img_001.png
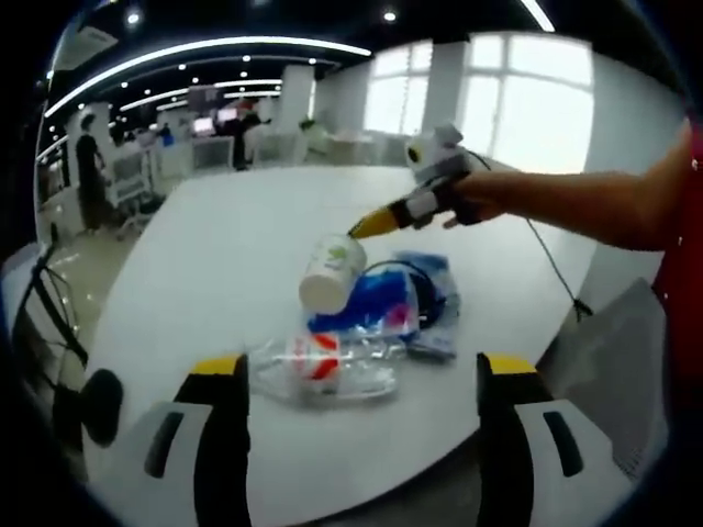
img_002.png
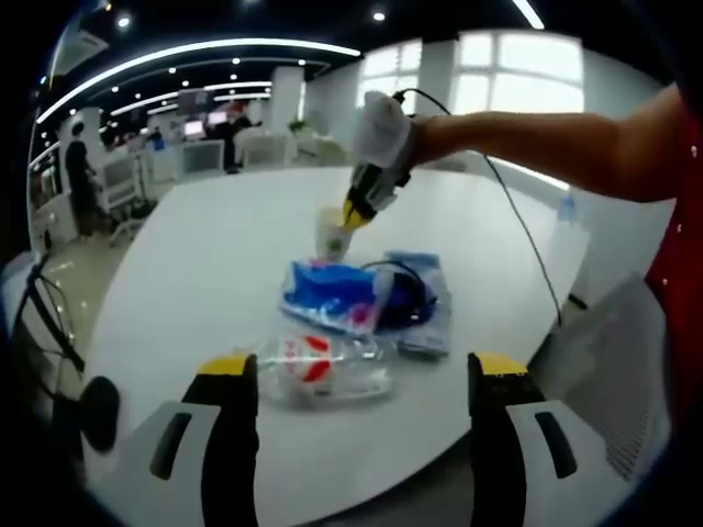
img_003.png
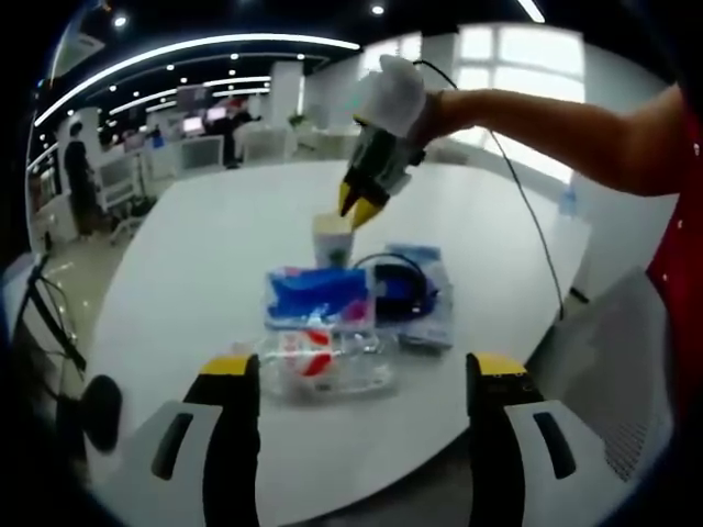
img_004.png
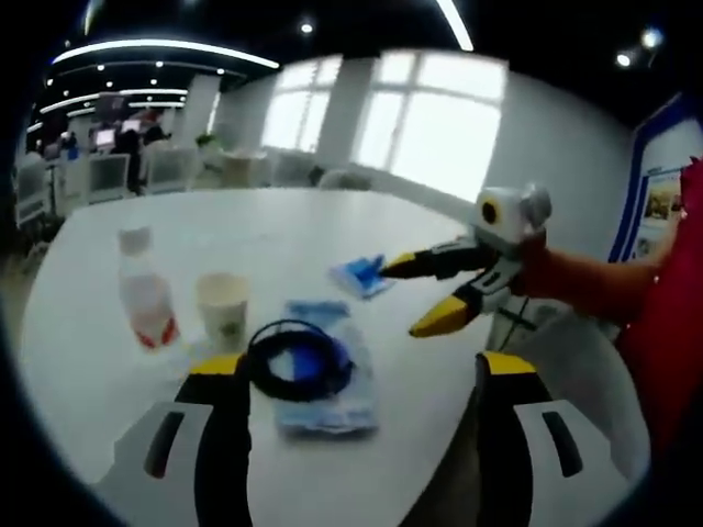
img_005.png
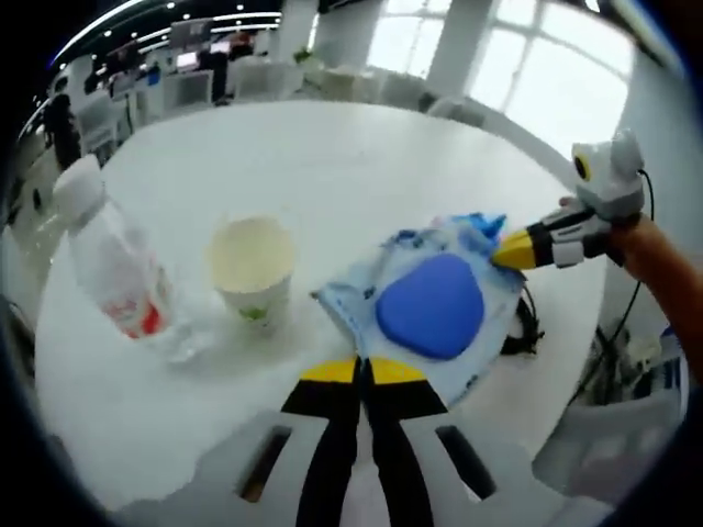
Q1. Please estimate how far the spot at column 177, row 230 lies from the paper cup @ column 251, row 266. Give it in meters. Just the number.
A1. 0.203

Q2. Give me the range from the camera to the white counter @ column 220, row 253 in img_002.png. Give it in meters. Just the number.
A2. 0.390

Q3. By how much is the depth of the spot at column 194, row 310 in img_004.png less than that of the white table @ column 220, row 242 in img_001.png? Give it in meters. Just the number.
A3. 0.136

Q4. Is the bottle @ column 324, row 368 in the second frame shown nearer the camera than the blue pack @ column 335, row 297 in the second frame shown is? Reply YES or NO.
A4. YES.

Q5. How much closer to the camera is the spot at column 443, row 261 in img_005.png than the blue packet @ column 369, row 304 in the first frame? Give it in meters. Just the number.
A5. 0.072

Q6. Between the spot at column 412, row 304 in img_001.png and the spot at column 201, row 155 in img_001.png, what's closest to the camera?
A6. spot at column 412, row 304 in img_001.png

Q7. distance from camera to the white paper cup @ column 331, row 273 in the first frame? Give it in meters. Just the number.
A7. 0.230

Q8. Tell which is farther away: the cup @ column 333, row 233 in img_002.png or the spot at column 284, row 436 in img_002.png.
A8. cup @ column 333, row 233 in img_002.png

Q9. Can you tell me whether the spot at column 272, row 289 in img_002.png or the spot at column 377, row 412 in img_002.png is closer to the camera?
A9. spot at column 377, row 412 in img_002.png

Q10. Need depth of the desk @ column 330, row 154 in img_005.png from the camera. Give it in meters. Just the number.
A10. 0.449

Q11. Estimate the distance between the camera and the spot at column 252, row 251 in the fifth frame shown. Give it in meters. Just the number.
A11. 0.154

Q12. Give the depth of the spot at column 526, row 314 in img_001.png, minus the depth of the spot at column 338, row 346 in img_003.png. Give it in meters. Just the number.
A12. 0.127

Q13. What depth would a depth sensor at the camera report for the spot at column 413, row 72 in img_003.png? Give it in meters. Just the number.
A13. 0.149

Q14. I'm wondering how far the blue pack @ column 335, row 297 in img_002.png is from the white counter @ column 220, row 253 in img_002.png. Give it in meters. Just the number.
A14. 0.273

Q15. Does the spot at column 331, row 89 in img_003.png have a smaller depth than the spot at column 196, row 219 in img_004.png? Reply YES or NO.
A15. NO.

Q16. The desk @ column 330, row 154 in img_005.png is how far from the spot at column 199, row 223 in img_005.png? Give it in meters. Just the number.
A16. 0.298

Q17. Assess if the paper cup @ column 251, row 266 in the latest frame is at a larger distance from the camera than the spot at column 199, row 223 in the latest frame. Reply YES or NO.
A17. NO.

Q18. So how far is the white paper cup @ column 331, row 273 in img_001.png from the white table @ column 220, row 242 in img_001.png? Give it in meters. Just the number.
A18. 0.322

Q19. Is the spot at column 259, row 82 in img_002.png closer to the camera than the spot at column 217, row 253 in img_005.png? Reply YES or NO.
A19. NO.

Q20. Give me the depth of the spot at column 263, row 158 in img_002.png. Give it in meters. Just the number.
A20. 1.984

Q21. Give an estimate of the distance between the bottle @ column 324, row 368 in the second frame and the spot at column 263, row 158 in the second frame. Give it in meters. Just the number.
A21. 2.280

